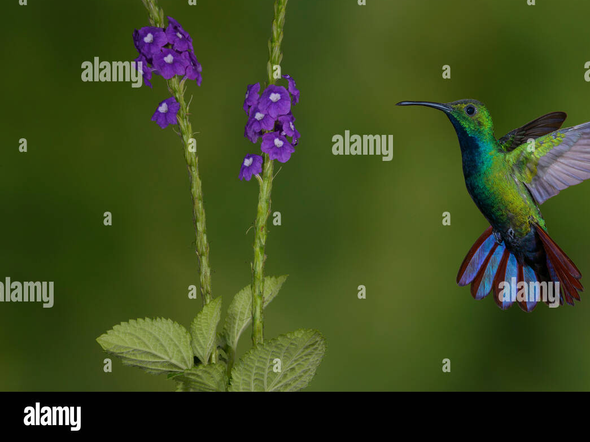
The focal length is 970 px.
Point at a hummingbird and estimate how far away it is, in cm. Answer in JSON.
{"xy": [530, 185], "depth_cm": 49.1}
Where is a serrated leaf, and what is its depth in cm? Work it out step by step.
Pixel: (150, 344)
Edge pixels: (99, 336), (191, 351)
Size in the image = sqrt((191 - 99)^2 + (351 - 336)^2) = 93 px
True size ≈ 3.9 cm
Depth = focal length * true size / size in the image = 970 * 3.9 / 93 = 40.7 cm
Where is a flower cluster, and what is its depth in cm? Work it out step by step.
Pixel: (166, 62)
Edge pixels: (166, 16), (171, 123)
Size in the image = sqrt((171 - 166)^2 + (123 - 16)^2) = 107 px
True size ≈ 4.5 cm
Depth = focal length * true size / size in the image = 970 * 4.5 / 107 = 40.8 cm
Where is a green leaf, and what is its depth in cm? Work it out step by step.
Pixel: (289, 367)
Edge pixels: (230, 385), (326, 344)
Size in the image = sqrt((326 - 230)^2 + (385 - 344)^2) = 104 px
True size ≈ 4.3 cm
Depth = focal length * true size / size in the image = 970 * 4.3 / 104 = 40.1 cm
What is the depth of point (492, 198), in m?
0.480
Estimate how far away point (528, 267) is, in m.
0.486
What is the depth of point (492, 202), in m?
0.481
